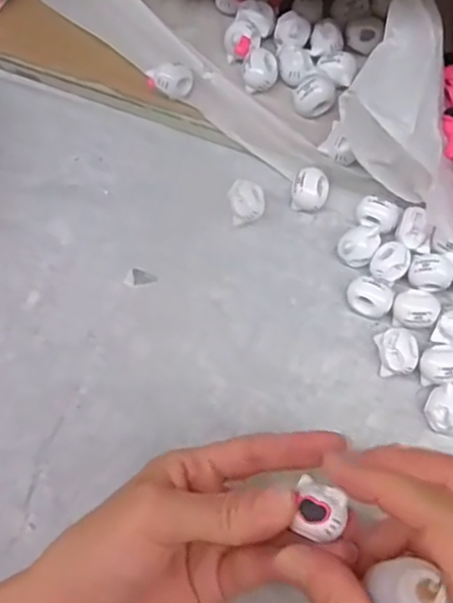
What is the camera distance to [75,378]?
36.7cm

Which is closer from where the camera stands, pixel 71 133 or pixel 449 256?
pixel 449 256

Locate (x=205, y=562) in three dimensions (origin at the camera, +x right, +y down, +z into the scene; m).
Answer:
(-0.009, 0.110, 0.275)

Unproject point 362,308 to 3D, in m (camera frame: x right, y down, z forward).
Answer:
(0.077, 0.004, 0.362)

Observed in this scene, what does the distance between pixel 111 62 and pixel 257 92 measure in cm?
9.5

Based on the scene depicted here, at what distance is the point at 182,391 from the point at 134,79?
0.655ft

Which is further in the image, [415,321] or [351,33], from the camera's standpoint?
[351,33]

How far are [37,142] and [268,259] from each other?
168mm

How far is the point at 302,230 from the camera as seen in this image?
0.396 metres

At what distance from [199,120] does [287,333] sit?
147 mm

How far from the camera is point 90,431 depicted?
0.356m

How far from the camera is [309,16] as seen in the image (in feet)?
1.356

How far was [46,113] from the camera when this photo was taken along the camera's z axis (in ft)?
1.438

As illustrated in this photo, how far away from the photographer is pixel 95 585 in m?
0.243

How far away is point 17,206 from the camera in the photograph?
1.349ft

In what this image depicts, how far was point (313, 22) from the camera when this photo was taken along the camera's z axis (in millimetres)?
409

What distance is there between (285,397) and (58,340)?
0.132 meters

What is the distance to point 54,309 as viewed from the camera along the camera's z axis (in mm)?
384

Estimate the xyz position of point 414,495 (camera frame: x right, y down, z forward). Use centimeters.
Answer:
(6.4, 6.6, 21.7)

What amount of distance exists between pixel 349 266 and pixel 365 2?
17.5cm
